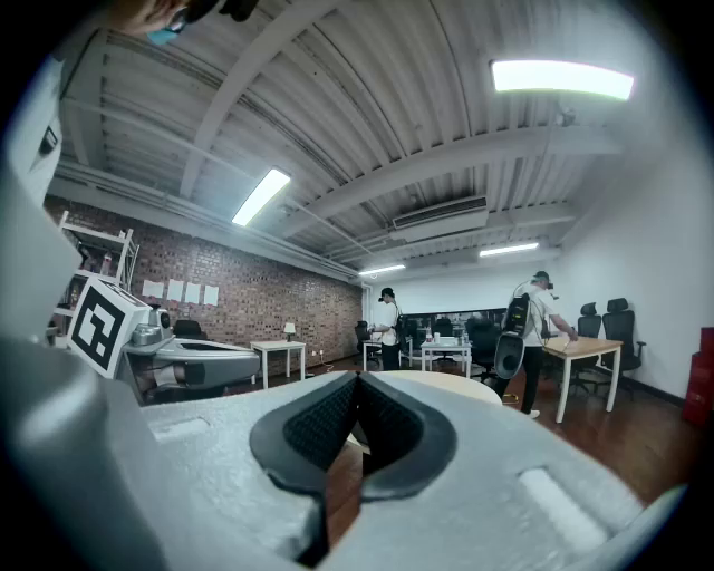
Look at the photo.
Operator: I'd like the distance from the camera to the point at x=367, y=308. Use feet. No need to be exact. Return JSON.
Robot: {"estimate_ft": 18}
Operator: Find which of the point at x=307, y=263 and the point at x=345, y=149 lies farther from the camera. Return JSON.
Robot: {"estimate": "point at x=307, y=263"}
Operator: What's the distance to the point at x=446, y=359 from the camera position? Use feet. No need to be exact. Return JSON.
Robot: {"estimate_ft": 13}
